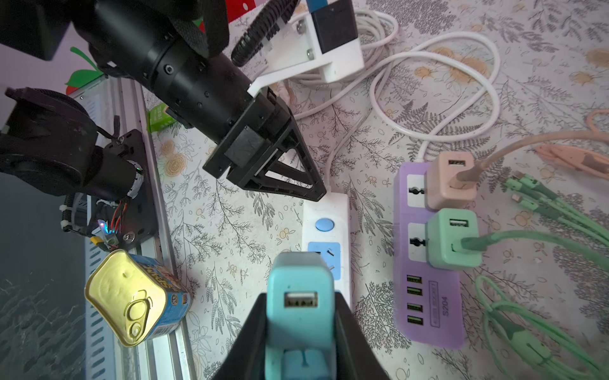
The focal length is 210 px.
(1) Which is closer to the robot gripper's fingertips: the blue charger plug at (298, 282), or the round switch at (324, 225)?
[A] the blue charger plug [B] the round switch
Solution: [A]
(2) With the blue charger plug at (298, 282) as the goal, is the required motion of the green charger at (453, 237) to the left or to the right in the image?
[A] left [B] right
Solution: [A]
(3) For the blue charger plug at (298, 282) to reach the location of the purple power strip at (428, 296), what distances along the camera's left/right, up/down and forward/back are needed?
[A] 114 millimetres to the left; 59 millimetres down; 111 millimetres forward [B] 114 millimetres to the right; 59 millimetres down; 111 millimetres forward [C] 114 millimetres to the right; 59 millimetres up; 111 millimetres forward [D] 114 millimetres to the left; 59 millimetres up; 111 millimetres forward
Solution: [B]
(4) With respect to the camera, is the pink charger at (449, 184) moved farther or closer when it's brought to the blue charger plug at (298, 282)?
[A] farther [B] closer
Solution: [B]
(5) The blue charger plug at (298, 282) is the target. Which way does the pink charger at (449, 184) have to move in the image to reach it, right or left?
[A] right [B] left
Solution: [B]
